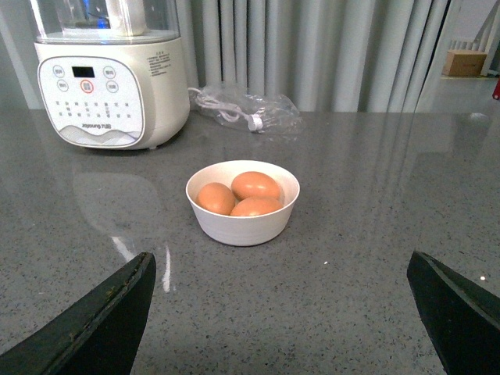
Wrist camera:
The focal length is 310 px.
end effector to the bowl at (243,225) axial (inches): 6.2
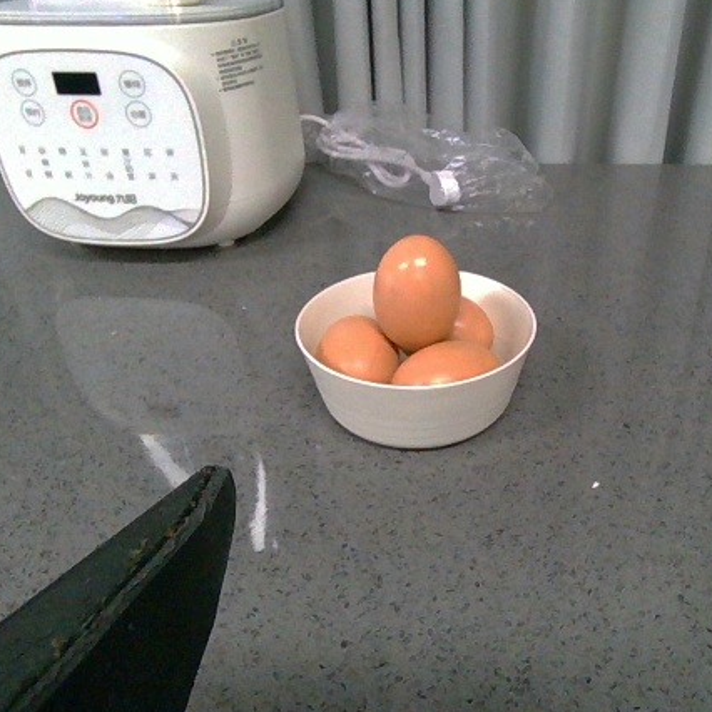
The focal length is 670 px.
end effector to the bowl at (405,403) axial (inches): 6.3
